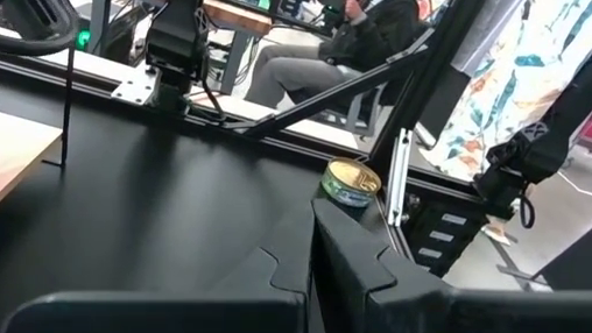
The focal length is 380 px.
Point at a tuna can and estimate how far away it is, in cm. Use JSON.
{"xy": [351, 183], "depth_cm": 55.4}
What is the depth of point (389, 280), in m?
0.06
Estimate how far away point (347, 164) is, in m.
0.60
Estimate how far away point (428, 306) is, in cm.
4.3
